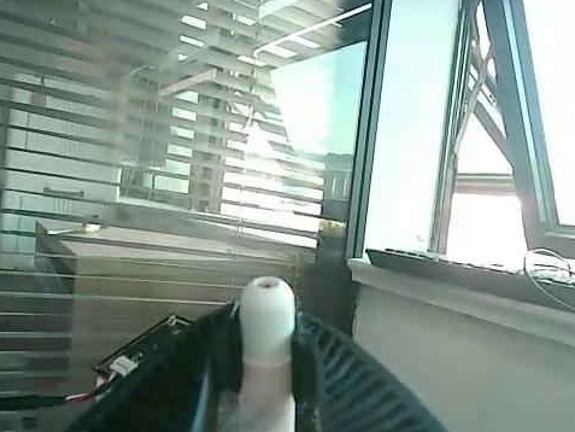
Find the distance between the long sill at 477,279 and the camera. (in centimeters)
55.8 cm.
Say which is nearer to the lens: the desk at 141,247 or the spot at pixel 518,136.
The desk at 141,247.
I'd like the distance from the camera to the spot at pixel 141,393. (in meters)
0.096 m.
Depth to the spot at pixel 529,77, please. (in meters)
0.890 m.
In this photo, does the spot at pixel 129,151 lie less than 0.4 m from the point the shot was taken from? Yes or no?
No.
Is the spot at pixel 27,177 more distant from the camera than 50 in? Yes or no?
No.
